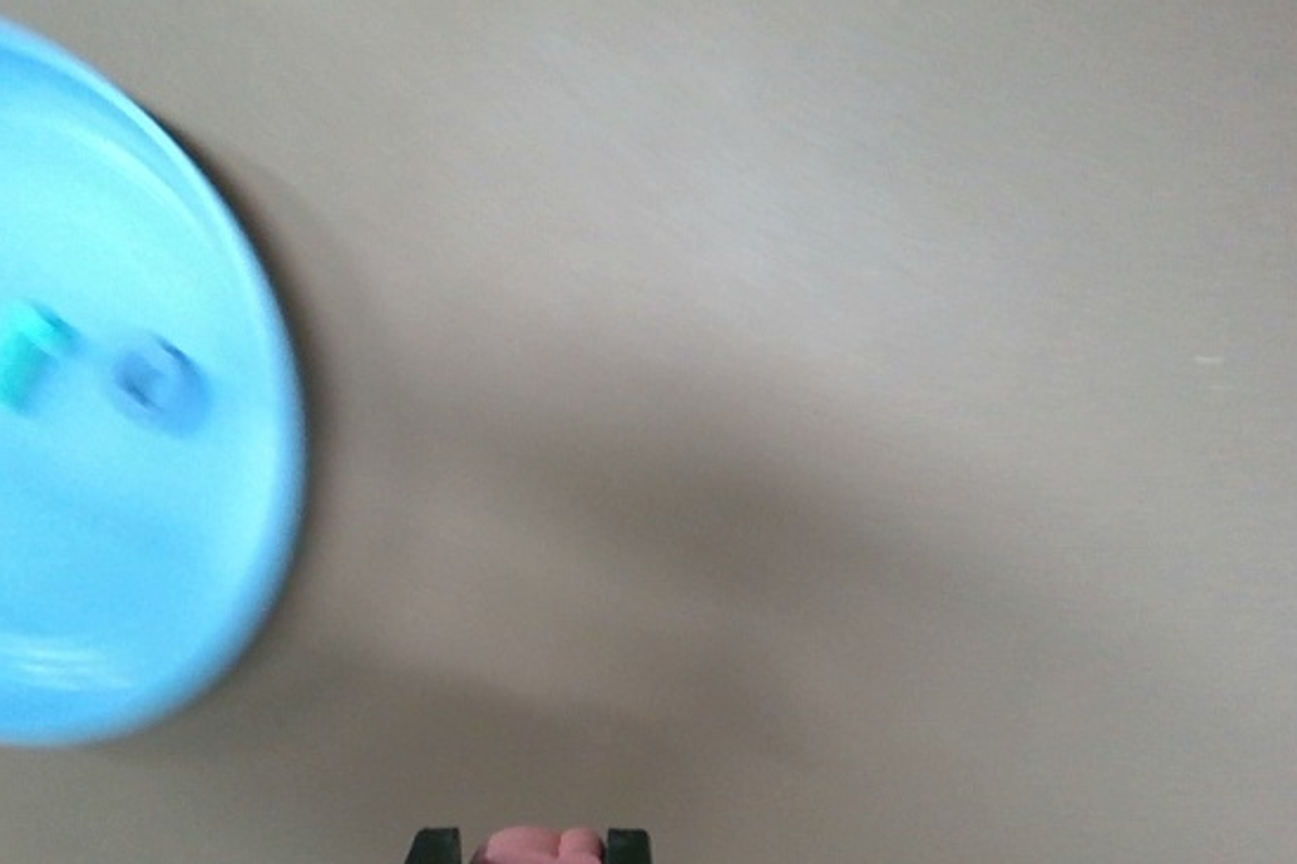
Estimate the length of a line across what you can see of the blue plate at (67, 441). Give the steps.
Physical span ~ 18.9 cm
Opposite edges: (63, 53), (63, 742)
Apparent span = 742 - 53 = 689 px
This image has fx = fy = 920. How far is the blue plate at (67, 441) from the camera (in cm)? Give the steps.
Distance = focal length * physical span / apparent span = 920 * 18.9 / 689 = 25.2 cm
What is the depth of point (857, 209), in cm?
23.4
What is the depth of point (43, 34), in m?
0.25
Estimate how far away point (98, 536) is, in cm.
27.5
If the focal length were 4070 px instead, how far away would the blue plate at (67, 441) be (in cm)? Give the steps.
Distance = focal length * physical span / apparent span = 4070 * 18.9 / 689 = 111.6 cm
